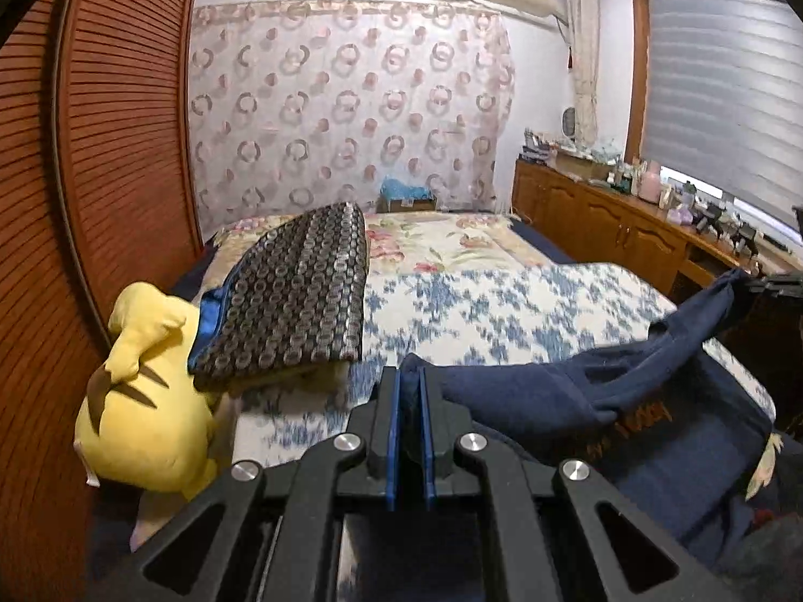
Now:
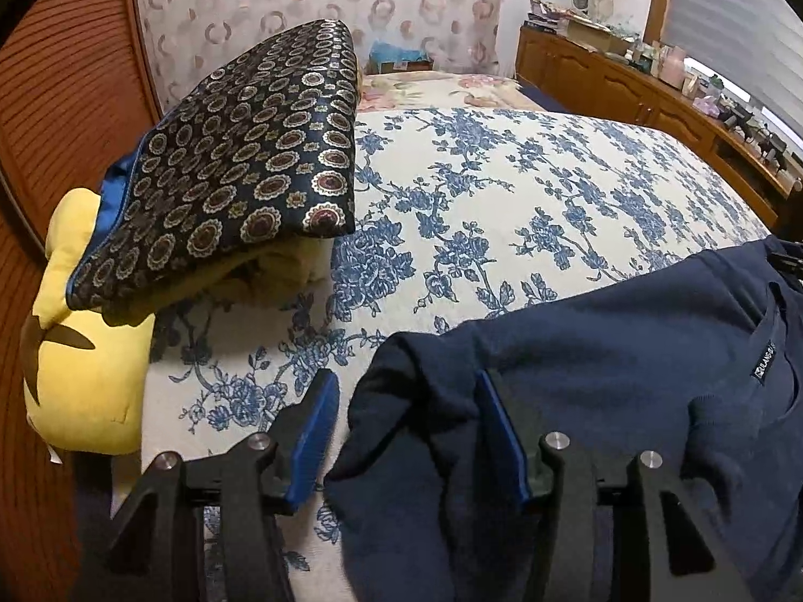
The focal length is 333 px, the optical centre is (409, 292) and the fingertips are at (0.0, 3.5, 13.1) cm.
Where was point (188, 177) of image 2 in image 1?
[270, 318]
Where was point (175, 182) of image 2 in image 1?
[259, 317]
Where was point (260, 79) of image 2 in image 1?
[307, 257]
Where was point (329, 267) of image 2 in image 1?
[347, 377]
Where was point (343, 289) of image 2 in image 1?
[353, 389]
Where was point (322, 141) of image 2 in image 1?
[347, 313]
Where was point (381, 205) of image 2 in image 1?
[377, 346]
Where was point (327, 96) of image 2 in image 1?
[349, 281]
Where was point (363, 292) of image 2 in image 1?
[364, 391]
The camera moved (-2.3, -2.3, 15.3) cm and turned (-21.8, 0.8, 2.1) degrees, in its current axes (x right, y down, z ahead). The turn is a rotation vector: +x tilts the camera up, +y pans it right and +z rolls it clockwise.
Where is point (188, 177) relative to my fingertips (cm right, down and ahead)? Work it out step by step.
Same point in image 1: (270, 318)
Lens distortion: too large to triangulate
Estimated depth ≈ 14.3 cm
Right of the camera ≈ -12.0 cm
Down from the camera ≈ -6.2 cm
From the fingertips = (right, down, depth) − fingertips = (-12.0, -6.2, 14.3) − (0.0, 3.5, 13.1) = (-12.0, -9.7, 1.2) cm
Between the fingers? no
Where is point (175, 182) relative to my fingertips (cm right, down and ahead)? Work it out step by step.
Same point in image 1: (259, 317)
Lens distortion: too large to triangulate
Estimated depth ≈ 14.7 cm
Right of the camera ≈ -13.3 cm
Down from the camera ≈ -6.3 cm
From the fingertips = (right, down, depth) − fingertips = (-13.3, -6.3, 14.7) − (0.0, 3.5, 13.1) = (-13.3, -9.8, 1.6) cm
Between the fingers? no
